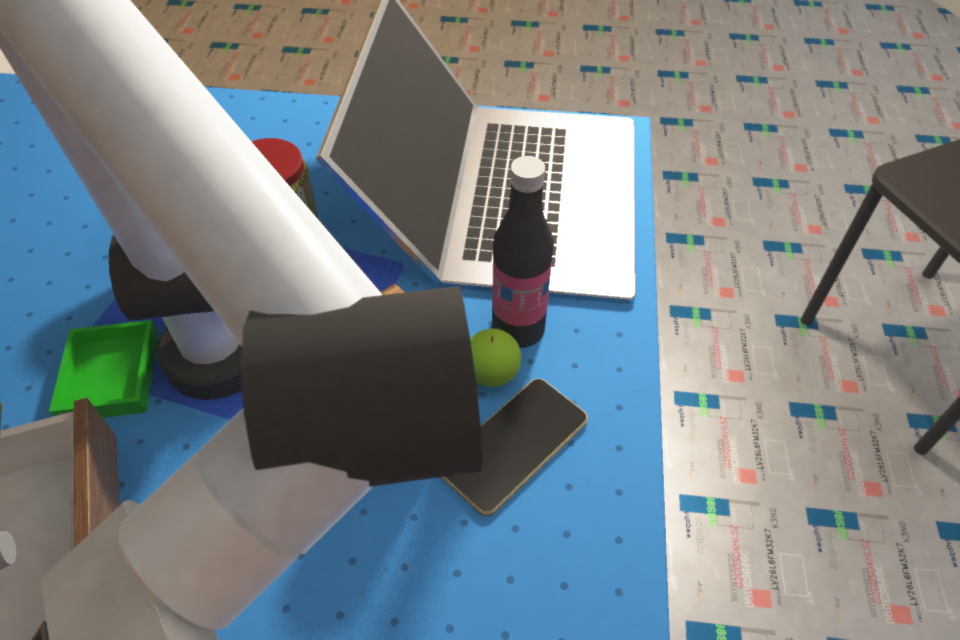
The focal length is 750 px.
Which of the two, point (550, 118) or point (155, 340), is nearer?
point (155, 340)

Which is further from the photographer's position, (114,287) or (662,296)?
(662,296)

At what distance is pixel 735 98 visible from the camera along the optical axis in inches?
93.72

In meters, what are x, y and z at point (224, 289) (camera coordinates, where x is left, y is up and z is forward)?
(0.115, 0.014, 0.337)

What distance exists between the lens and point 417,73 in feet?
3.148

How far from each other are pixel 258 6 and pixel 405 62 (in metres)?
2.097

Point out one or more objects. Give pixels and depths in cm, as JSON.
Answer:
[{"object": "phone", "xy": [518, 445], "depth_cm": 74.5}, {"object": "tray", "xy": [107, 368], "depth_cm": 81.1}]

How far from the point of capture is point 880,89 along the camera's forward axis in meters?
2.408

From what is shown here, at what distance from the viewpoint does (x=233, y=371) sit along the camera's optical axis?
77.0cm

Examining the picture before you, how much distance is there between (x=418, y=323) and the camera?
0.315 metres

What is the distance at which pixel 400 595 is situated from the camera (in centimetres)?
66.2

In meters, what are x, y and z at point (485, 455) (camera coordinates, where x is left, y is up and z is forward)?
(-0.005, -0.133, 0.739)

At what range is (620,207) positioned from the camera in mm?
952

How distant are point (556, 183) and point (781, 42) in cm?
200.7

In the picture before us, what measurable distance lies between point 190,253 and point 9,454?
0.486 meters

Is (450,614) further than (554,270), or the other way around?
(554,270)

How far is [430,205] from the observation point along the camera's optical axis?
89.9 cm

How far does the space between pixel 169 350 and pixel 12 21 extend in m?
0.443
